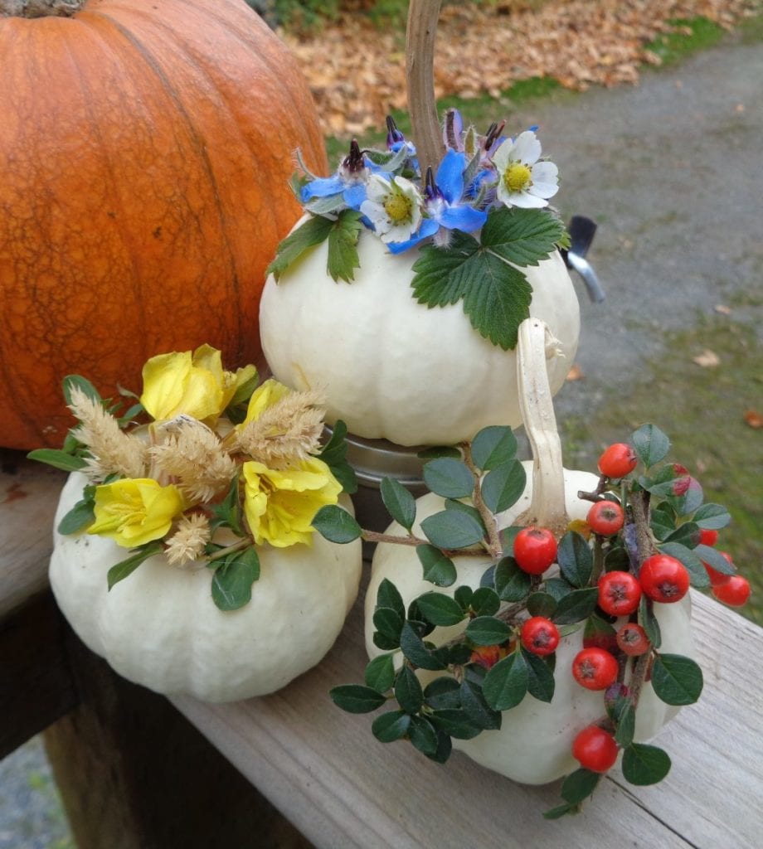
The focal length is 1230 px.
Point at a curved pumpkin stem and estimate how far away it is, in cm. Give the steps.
Location: (541, 426)
Opposite edges: (530, 317), (554, 533)
Apparent size = sqrt((554 - 530)^2 + (533 - 317)^2) = 217 px
Actual size: about 5.5 cm
Depth = focal length * actual size / apparent size = 1230 * 5.5 / 217 = 31.2 cm
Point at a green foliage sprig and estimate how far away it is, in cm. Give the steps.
Location: (517, 598)
Opposite edges: (333, 690), (727, 513)
Apparent size = sqrt((727 - 333)^2 + (690 - 513)^2) = 432 px
Actual size: about 10.7 cm
Depth = focal length * actual size / apparent size = 1230 * 10.7 / 432 = 30.5 cm
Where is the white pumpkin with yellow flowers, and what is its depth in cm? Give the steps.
Location: (203, 534)
Opposite edges: (172, 353), (231, 700)
Apparent size = sqrt((231 - 172)^2 + (700 - 353)^2) = 352 px
Actual size: about 9.5 cm
Depth = focal length * actual size / apparent size = 1230 * 9.5 / 352 = 33.2 cm
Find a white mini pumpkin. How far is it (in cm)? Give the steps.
Location: (531, 719)
Opposite edges: (396, 523), (638, 739)
Apparent size = sqrt((638 - 396)^2 + (739 - 523)^2) = 324 px
Actual size: about 8.3 cm
Depth = focal length * actual size / apparent size = 1230 * 8.3 / 324 = 31.5 cm
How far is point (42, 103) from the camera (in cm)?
36.2
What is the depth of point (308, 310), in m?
0.345
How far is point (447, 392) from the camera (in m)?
0.338
